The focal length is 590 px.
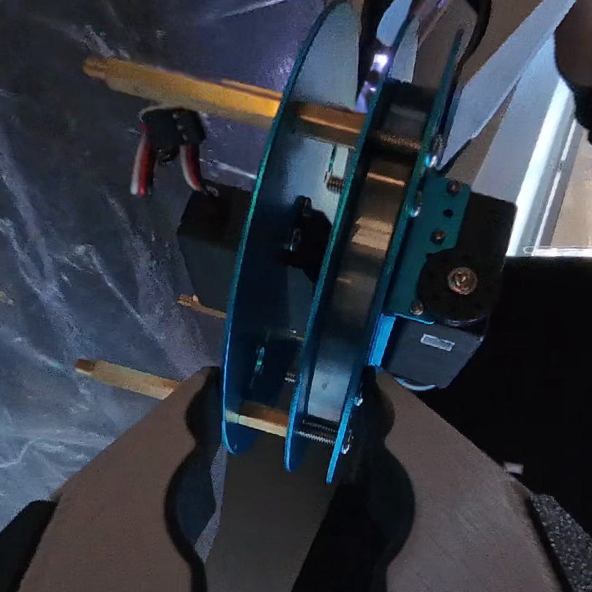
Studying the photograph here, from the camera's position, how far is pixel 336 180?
15.9 centimetres

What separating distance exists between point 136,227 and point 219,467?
0.347 feet

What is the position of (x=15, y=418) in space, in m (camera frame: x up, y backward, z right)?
(-0.036, -0.167, -0.081)

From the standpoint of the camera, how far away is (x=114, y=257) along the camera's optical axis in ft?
0.664

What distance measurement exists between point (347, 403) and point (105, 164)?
11.7 centimetres

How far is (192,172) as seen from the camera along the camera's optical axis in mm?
157

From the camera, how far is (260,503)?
27.6 cm

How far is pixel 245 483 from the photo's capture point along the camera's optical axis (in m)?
0.267

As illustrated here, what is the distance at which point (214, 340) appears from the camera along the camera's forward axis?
247 millimetres

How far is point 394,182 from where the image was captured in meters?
0.134

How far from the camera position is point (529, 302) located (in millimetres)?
472

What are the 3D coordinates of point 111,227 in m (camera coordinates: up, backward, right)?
(0.020, -0.202, -0.060)

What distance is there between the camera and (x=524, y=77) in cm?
375.0

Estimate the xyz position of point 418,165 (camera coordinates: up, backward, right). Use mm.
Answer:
(26, -133, 26)
